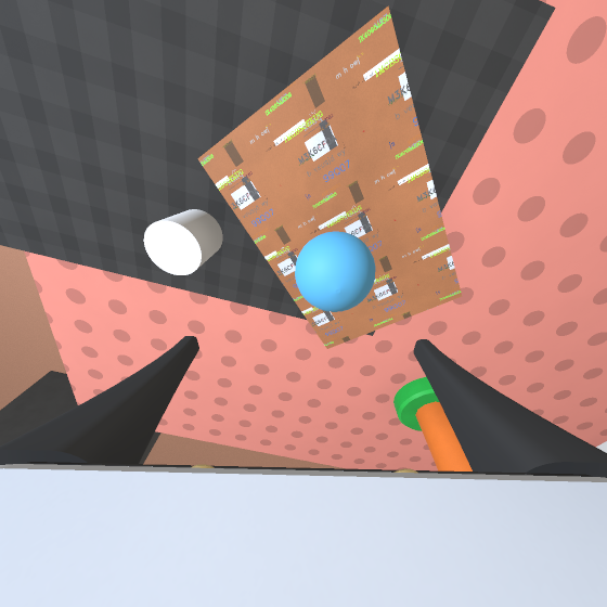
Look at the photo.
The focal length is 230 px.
depth reading for the book located at (343, 181) ... 6 in
depth reading for the point at (330, 17) ... 5 in
the cylinder located at (183, 241) camera depth ... 6 in
the ball located at (335, 271)/the point at (129, 267) closer to camera ... the ball located at (335, 271)
closer to camera (the point at (453, 64) vs the point at (8, 365)) ... the point at (453, 64)
